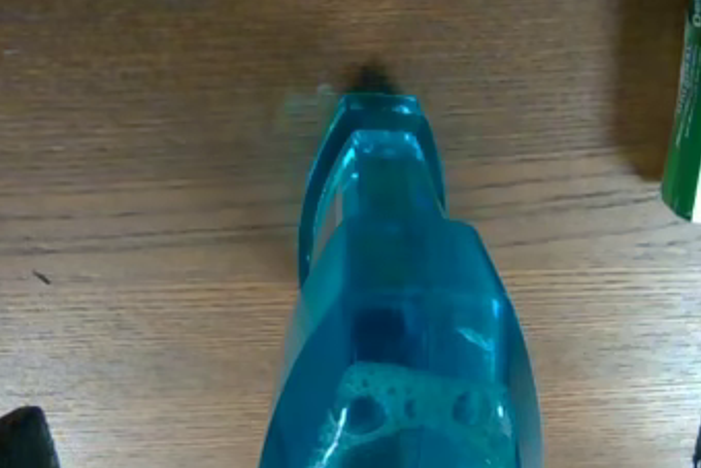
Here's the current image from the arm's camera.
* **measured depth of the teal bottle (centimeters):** 8
